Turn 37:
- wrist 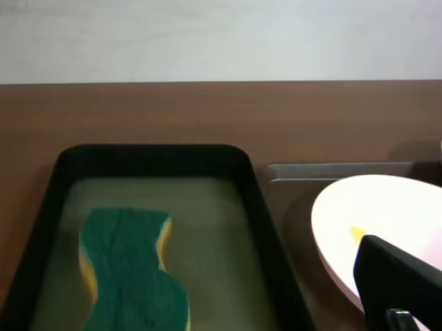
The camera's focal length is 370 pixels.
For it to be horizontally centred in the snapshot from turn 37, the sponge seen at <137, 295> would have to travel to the right.
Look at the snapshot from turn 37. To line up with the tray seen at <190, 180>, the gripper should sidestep right.
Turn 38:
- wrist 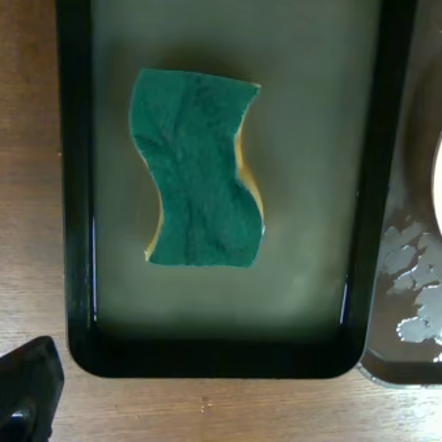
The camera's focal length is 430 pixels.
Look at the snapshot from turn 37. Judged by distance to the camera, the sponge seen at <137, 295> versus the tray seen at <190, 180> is closer.
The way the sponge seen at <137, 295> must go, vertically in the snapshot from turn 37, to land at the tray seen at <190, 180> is up.
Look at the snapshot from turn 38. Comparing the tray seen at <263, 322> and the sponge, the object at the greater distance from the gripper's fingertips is the tray.
